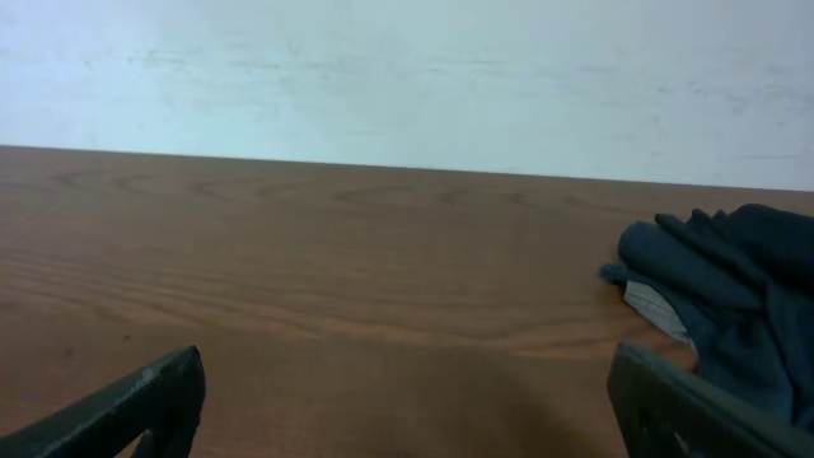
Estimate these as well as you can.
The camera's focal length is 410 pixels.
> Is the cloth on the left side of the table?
No, the cloth is on the right side.
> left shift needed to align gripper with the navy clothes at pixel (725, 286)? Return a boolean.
false
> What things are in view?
Wooden surface, dark blue cloth, pale wall, gripper fingers
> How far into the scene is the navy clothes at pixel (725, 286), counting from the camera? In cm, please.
That's 31.6 centimetres.
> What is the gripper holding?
Nothing
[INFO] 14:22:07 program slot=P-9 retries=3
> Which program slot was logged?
The logged program slot was P-9.
